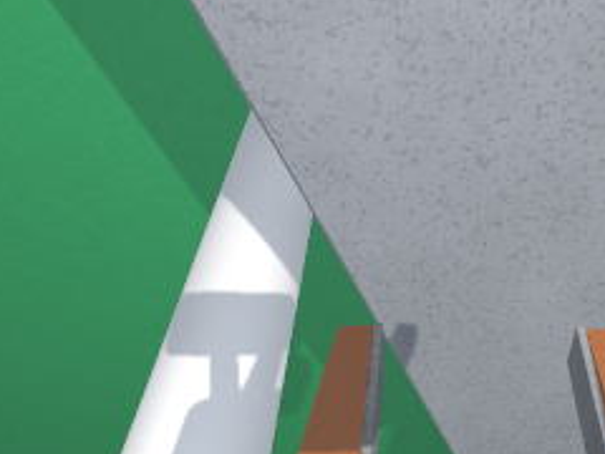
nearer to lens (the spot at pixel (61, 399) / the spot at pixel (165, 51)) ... spot at pixel (165, 51)
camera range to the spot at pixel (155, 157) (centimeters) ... 110.0
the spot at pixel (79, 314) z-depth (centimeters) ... 140.9
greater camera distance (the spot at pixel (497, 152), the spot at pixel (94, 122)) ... spot at pixel (94, 122)
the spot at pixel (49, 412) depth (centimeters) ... 169.7
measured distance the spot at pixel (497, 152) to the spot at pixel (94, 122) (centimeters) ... 97.5
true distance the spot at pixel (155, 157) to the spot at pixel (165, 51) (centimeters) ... 20.4
